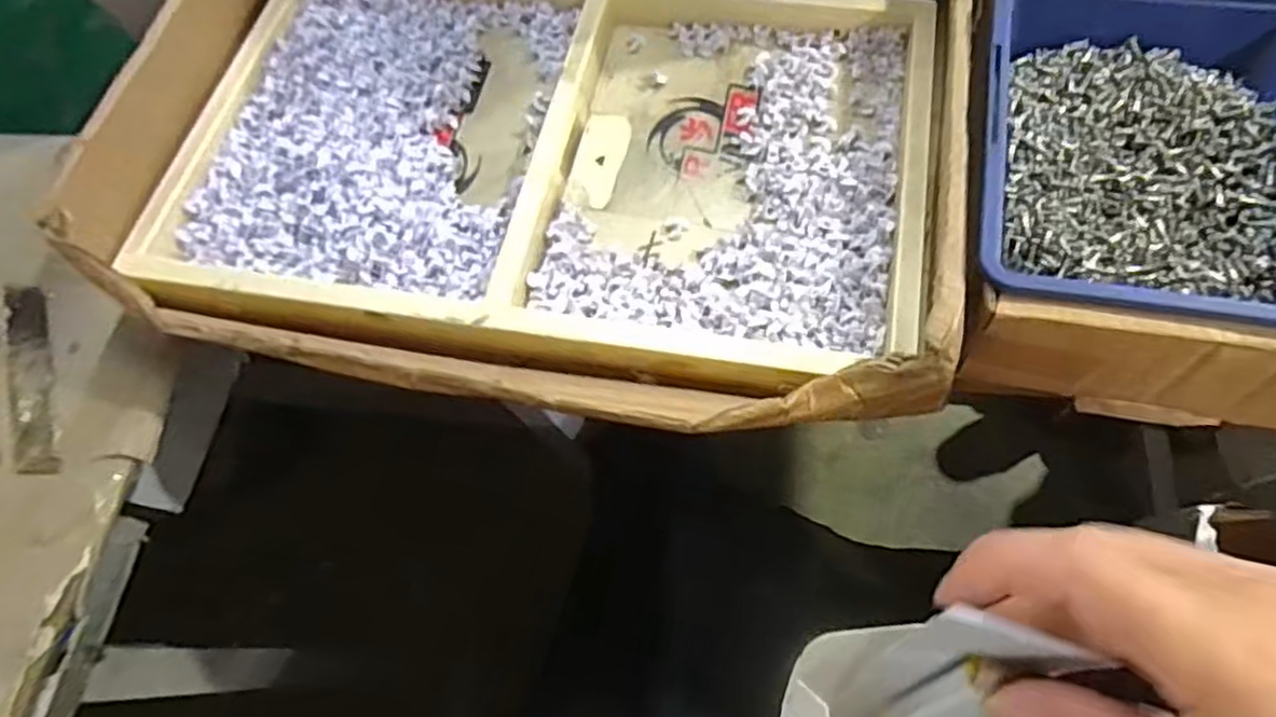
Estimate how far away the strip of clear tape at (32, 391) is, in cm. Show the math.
Opposite edges: (24, 285), (37, 474)
Real size ≈ 8.3 cm
Size in pixels = √((37 − 24)² + (474 − 285)²) = 189 px
Focal length ≈ 720 px
Depth = focal length × real size / size in pixels = 720 × 8.3 / 189 = 31.6 cm
